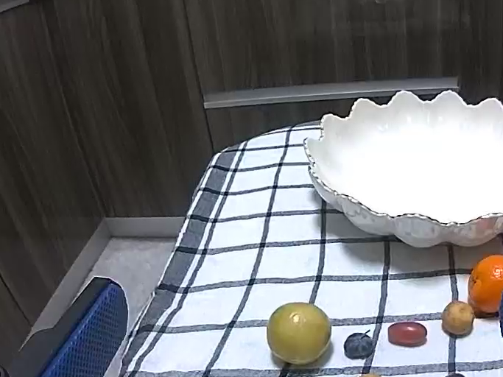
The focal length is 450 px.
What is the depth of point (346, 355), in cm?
31.1
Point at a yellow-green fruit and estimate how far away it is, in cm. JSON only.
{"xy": [300, 328], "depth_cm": 29.6}
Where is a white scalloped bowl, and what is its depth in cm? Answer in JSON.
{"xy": [447, 168], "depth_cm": 53.1}
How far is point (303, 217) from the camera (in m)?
0.48
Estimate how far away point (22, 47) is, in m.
0.84
